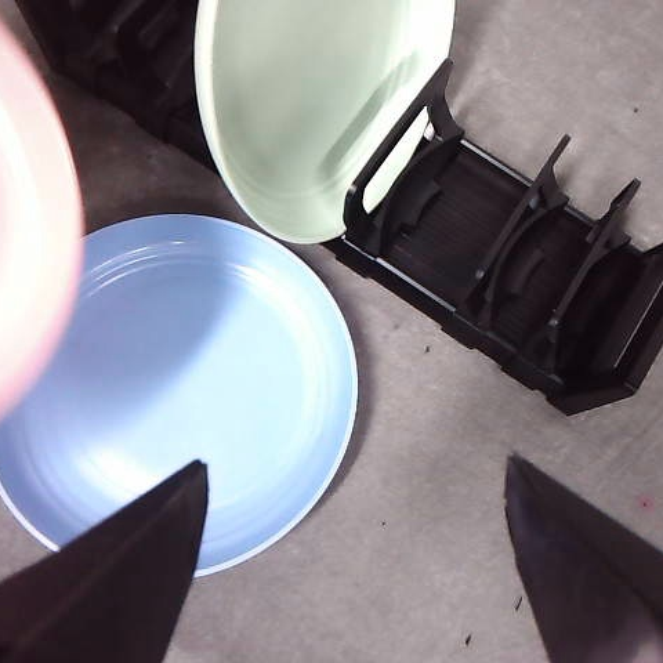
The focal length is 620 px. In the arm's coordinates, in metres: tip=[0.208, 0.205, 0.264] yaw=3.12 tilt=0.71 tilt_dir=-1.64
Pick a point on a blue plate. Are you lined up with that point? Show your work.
Blue plate: at (180, 373)
Where the gripper would land if lowered straight down: (335, 523)
Error right in the image ≈ -0.093 m
Error up in the image ≈ 0.083 m
Image right, in the arm's axes = (cos(yaw), sin(yaw)) = (cos(3.12), sin(3.12)) = (-1.000, 0.022)
Image up, in the arm's axes = (-sin(yaw), cos(yaw)) = (-0.022, -1.000)
Move = error right · image right + error up · image up = -0.093 · (-1.000, 0.022) + 0.083 · (-0.022, -1.000) = (0.091, -0.085) m
Target = tip + move = (0.208, 0.205) + (0.091, -0.085) = (0.299, 0.120) m
Distance to move = √(0.091² + (-0.085)²) = 0.125 m
Lined up (within 0.02 m)? 0.125 ≥ 0.02, so no
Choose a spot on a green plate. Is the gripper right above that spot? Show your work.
Green plate: at (312, 105)
Where the gripper would land if lowered straight down: (335, 523)
Error right in the image ≈ -0.019 m
Error up in the image ≈ 0.221 m
Image right, in the arm's axes = (cos(yaw), sin(yaw)) = (cos(3.12), sin(3.12)) = (-1.000, 0.022)
Image up, in the arm's axes = (-sin(yaw), cos(yaw)) = (-0.022, -1.000)
Move = error right · image right + error up · image up = -0.019 · (-1.000, 0.022) + 0.221 · (-0.022, -1.000) = (0.014, -0.221) m
Target = tip + move = (0.208, 0.205) + (0.014, -0.221) = (0.222, -0.016) m
Distance to move = √(0.014² + (-0.221)²) = 0.221 m
Lined up (within 0.02 m)? 0.221 ≥ 0.02, so no
